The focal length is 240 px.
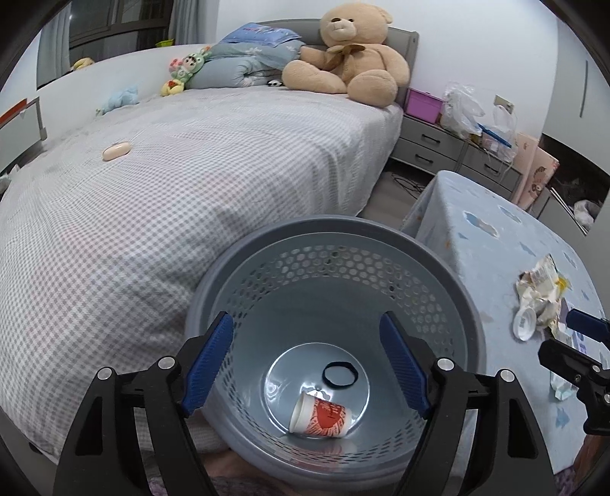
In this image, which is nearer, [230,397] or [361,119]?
[230,397]

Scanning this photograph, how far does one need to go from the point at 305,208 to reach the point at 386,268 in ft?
0.461

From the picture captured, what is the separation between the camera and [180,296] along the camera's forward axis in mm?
172

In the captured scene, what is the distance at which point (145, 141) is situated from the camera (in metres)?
0.287

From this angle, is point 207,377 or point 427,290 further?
point 427,290

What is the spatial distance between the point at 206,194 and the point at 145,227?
0.069 metres

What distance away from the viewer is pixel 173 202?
0.593 ft

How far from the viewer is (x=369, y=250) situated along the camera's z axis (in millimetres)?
281

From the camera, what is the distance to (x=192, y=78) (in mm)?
1017

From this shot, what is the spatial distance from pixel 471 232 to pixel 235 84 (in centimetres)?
132.8

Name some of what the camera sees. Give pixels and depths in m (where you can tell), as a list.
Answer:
- black elastic ring (340, 375)
- round grey perforated plastic basket (336, 244): 0.288 m
- red-and-white paper cup (319, 415): 0.280 m

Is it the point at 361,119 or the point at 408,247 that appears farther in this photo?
the point at 361,119

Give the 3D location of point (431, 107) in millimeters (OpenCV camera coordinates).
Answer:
(777, -952, 1072)

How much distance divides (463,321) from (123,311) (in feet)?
0.966

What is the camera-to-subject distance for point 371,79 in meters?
0.738

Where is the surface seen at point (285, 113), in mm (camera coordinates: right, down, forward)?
(-44, -312, 429)

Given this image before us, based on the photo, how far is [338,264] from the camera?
0.307 meters

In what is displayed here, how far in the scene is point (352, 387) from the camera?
1.042ft
